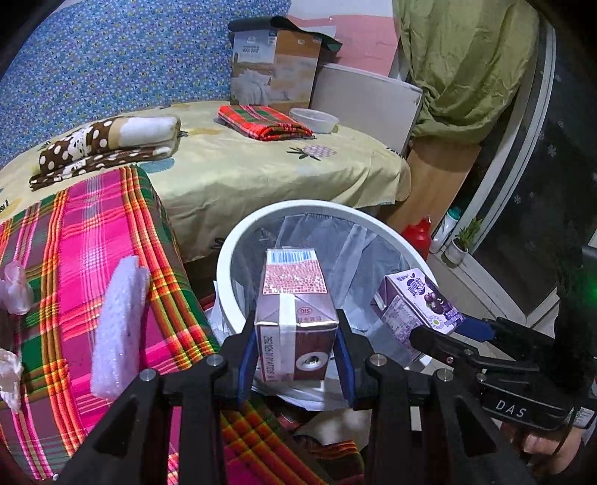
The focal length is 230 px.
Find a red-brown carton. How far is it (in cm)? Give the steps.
Pixel: (294, 328)
Edges: (254, 317), (336, 316)
Size in pixels = √((336 - 254)² + (317 - 316)²) = 82 px
Actual size ≈ 3.6 cm
Depth = focal length × actual size / size in pixels = 230 × 3.6 / 82 = 10.1 cm
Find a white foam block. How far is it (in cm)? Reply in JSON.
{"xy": [119, 328], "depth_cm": 10.7}
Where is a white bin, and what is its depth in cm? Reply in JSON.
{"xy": [238, 254], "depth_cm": 23.2}
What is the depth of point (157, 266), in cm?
18.5
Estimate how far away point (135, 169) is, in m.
0.294
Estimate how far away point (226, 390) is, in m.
0.066
